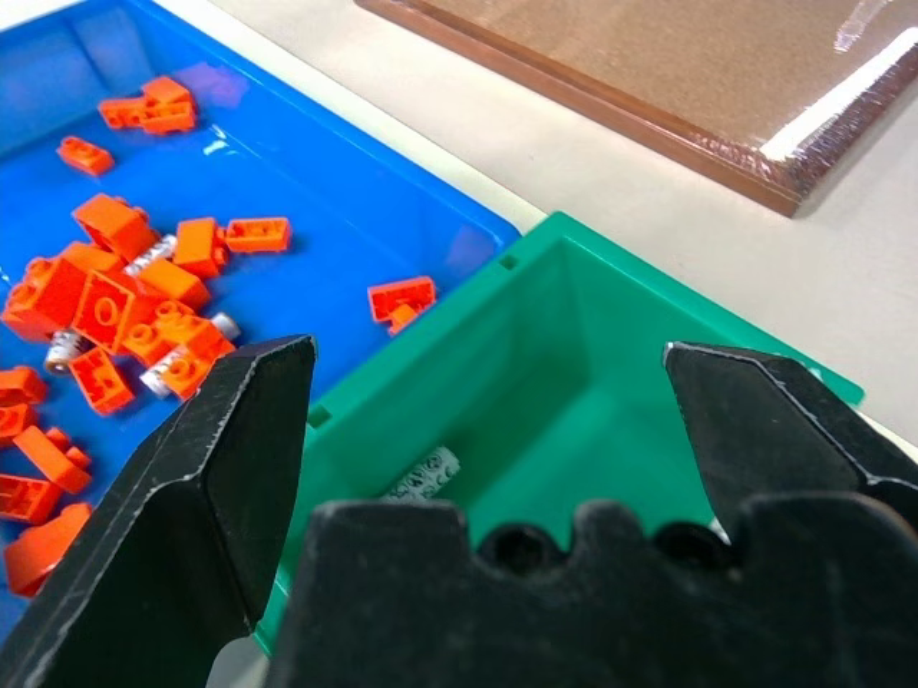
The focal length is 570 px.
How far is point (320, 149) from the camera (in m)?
0.28
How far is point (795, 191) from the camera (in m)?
0.30
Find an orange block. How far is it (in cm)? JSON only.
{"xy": [81, 154], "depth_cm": 33.0}
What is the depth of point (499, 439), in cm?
22.6
